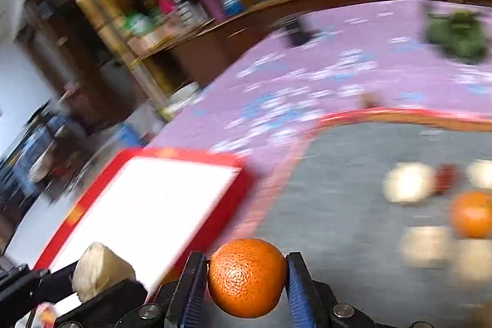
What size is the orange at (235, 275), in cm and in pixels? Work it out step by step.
Actual span ≈ 3.2 cm
Edge pixels: (208, 271), (284, 284)
Apparent span = √((284 - 208)² + (284 - 271)²) = 77 px
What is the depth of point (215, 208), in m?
0.234
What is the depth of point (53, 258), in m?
0.337
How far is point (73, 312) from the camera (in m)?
0.103
